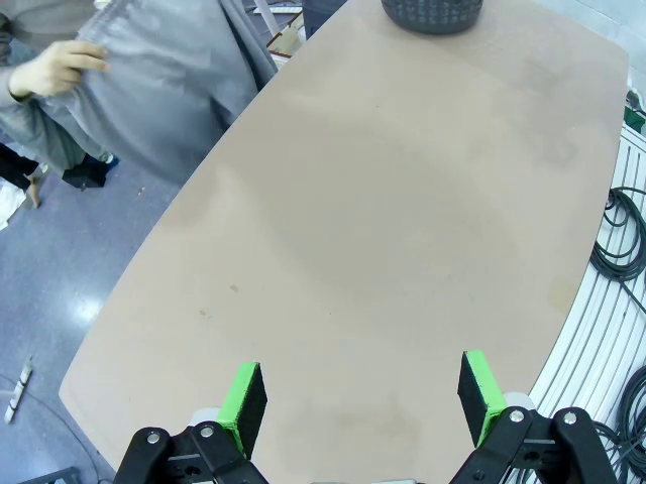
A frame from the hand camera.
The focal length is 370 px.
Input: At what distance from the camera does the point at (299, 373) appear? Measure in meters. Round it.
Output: roughly 0.44 meters
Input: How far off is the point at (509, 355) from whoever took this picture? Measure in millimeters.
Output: roughly 397 millimeters
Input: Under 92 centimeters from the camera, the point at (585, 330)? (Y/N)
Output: Y
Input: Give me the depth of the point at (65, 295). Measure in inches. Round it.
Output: roughly 63 inches
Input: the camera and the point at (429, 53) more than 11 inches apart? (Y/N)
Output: Y
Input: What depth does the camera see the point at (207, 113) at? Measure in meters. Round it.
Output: roughly 0.64 meters
